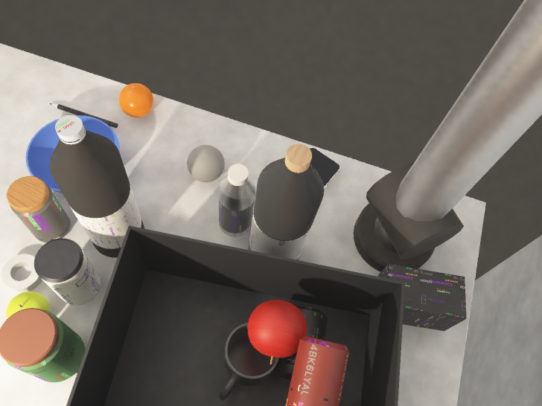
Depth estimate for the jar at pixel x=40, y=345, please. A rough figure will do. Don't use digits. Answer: sixty-two centimetres
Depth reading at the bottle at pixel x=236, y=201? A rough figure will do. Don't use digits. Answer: seventy-five centimetres
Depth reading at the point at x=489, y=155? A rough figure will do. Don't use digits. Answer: fifty-seven centimetres
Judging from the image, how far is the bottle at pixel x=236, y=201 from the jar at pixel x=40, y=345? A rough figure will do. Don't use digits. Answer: thirty-two centimetres
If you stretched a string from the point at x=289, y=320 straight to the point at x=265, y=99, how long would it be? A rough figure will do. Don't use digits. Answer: one hundred forty-three centimetres
